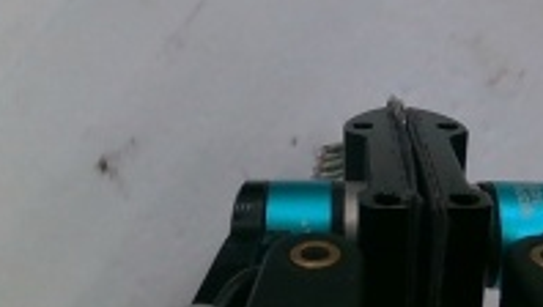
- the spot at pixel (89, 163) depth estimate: 17.0 centimetres.
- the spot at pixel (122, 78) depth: 17.7 centimetres.
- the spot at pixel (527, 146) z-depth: 16.6 centimetres.
